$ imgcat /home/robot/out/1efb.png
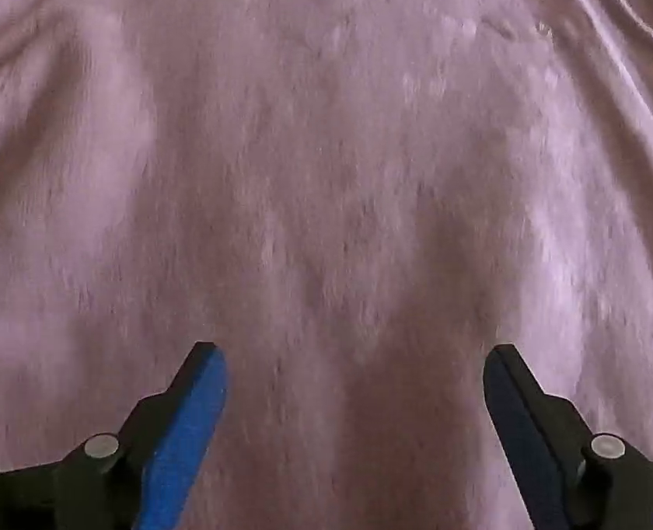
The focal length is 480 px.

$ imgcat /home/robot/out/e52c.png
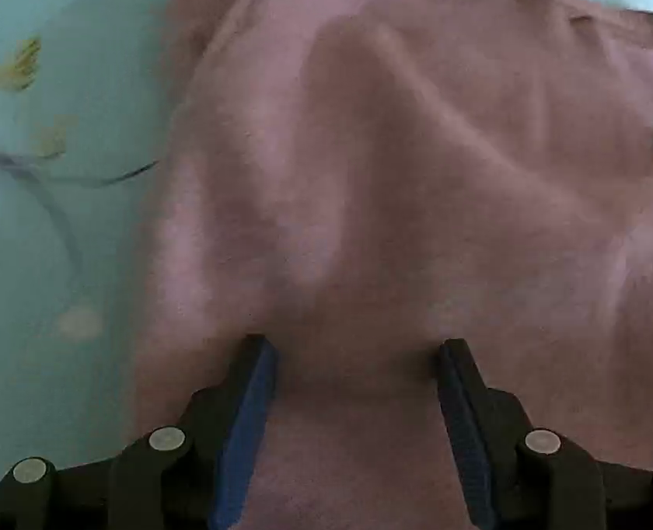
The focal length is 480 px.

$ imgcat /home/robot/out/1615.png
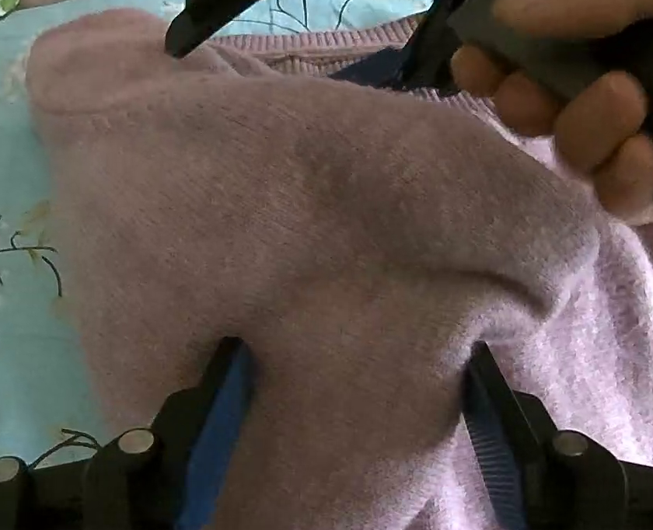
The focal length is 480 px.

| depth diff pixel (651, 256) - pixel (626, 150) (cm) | 8 |
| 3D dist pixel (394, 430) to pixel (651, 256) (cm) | 14 |
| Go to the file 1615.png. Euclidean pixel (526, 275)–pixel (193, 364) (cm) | 9 |
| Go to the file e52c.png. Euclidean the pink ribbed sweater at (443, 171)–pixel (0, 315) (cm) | 15 |
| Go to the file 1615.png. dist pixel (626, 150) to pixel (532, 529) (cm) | 8 |
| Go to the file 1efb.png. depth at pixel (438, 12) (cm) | 22 |
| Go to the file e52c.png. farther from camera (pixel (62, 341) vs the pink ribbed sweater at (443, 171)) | pink ribbed sweater at (443, 171) |
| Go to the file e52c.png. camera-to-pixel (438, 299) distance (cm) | 13 |
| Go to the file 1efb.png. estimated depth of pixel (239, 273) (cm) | 16 |
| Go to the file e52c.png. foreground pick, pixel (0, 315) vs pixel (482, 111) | pixel (0, 315) |
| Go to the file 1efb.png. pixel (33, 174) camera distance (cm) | 15 |
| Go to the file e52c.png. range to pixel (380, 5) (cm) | 19 |
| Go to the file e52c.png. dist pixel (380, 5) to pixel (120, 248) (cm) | 15 |
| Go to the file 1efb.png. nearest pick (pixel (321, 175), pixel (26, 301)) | pixel (26, 301) |
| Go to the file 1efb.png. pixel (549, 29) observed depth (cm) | 23 |
